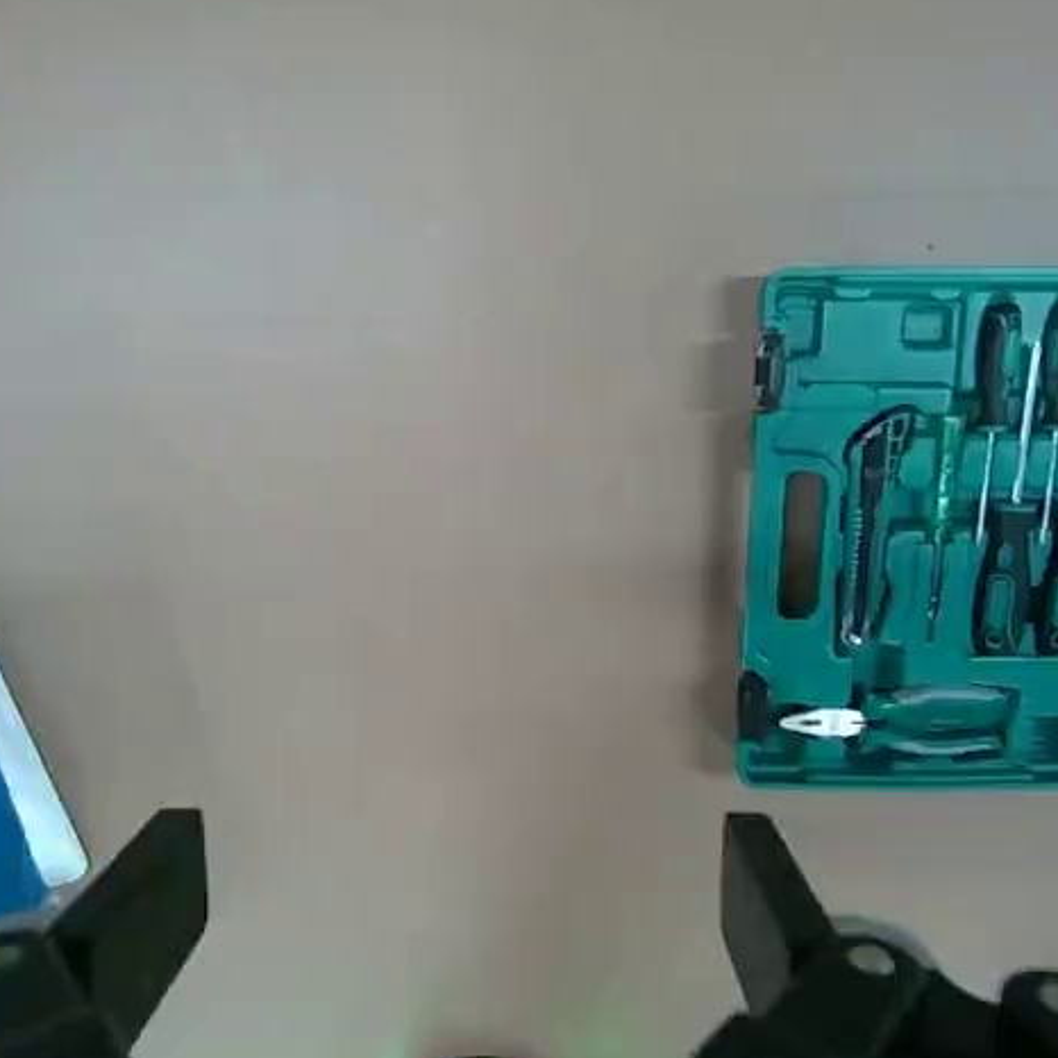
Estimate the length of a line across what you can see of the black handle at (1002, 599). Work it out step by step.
Real size ≈ 10.4 cm
Edge pixels: (997, 654), (1013, 505)
Size in the image = √((1013 - 997)² + (654 - 505)²) = 150 px
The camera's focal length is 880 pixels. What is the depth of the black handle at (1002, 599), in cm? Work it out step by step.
Depth = focal length · real size / size in the image = 880 · 10.4 / 150 = 61.0 cm
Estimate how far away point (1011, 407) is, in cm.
56.3
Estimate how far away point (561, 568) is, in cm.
62.2
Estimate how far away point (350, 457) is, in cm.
60.6
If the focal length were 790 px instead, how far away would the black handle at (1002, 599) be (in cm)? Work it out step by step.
Depth = focal length · real size / size in the image = 790 · 10.4 / 150 = 54.8 cm
